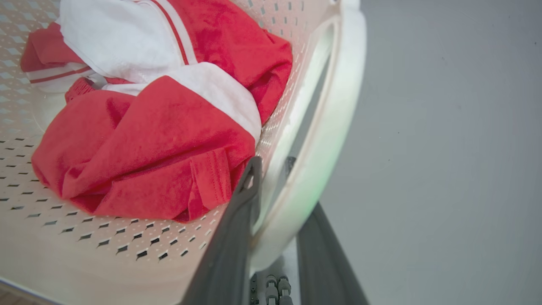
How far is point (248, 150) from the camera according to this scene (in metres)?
0.194

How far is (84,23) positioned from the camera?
19.3 cm

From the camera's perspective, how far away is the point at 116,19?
0.197 meters

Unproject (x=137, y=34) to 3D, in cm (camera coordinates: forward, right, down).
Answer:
(20.2, -13.0, -11.6)

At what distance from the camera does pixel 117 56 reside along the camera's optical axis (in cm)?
20.1

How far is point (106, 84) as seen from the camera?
213 millimetres

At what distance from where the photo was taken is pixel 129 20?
199 mm

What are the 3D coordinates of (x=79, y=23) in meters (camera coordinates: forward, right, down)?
(0.193, -0.185, -0.124)

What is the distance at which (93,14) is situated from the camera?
7.59 inches

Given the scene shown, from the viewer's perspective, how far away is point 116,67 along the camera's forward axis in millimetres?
202

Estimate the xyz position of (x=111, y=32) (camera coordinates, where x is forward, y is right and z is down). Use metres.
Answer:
(0.198, -0.155, -0.116)

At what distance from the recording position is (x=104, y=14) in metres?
0.194
